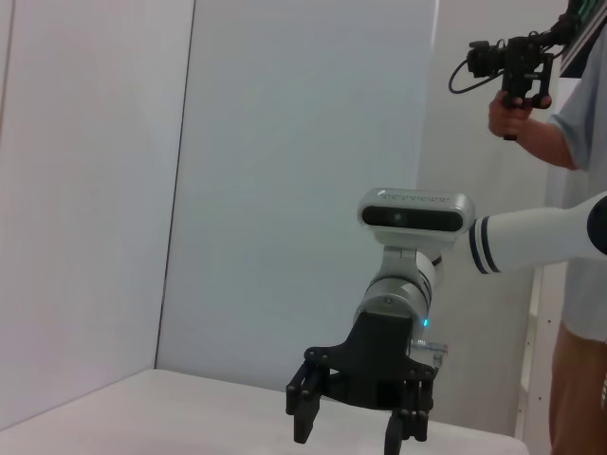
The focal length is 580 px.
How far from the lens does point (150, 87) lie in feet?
2.860

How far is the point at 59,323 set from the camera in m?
0.721

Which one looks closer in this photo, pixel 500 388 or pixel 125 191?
pixel 125 191

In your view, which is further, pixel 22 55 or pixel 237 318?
pixel 237 318

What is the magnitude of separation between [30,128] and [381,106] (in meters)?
0.528

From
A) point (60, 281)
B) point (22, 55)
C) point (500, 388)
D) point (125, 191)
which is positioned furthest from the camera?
point (500, 388)

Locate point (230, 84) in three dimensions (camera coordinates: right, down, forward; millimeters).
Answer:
(-111, -244, 971)

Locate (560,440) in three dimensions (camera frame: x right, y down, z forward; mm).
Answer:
(482, 386, 1070)

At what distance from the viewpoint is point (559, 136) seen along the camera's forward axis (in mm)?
1079

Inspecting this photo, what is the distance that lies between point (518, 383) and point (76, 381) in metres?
1.456

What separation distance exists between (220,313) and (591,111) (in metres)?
0.752

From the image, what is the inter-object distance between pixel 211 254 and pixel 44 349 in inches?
13.14

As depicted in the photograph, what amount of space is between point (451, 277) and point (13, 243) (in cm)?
145.8

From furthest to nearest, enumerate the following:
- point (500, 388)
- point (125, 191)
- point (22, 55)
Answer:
point (500, 388) → point (125, 191) → point (22, 55)

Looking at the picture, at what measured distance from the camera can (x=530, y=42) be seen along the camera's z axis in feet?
3.069

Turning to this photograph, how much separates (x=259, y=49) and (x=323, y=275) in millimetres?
389

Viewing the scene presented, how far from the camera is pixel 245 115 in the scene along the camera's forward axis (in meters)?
0.968

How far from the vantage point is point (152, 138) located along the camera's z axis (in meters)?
0.891

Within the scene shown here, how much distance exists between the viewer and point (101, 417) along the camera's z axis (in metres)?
0.722

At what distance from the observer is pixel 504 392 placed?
181.0cm

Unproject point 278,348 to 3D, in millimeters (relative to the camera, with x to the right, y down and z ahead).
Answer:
(-31, 194, 945)

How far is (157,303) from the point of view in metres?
0.971

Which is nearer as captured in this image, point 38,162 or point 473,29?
point 38,162
